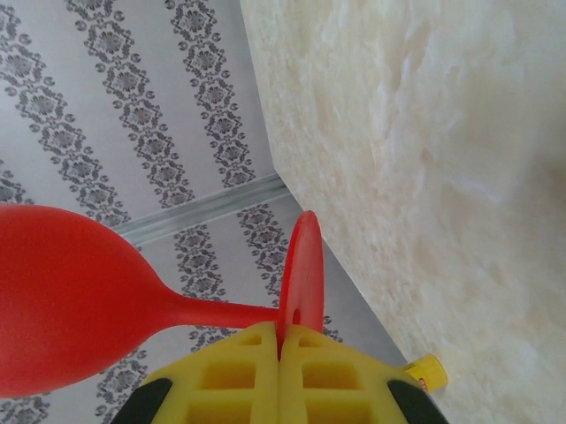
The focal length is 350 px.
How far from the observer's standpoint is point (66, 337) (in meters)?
0.116

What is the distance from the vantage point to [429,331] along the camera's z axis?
290 millimetres

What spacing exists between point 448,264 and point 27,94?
2.031 ft

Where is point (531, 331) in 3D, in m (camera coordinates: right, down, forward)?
(0.132, 0.061, 0.179)

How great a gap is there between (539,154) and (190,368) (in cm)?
15.5

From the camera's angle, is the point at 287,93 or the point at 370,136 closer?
the point at 370,136

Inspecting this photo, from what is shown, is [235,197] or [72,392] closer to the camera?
[72,392]

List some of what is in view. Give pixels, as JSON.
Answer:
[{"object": "wine glass", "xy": [80, 300]}]

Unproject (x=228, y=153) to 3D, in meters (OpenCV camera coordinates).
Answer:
(-0.096, -0.122, 0.688)

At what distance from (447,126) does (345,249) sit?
26.5cm

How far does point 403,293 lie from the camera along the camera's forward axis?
31.5 centimetres

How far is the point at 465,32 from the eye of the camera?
0.156 m

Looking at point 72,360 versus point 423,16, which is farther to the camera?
point 423,16

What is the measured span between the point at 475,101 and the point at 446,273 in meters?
0.121

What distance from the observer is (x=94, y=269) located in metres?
0.124

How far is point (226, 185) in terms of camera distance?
73.0 centimetres

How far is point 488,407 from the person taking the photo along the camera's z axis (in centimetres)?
24.2

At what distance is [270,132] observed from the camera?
2.041 ft
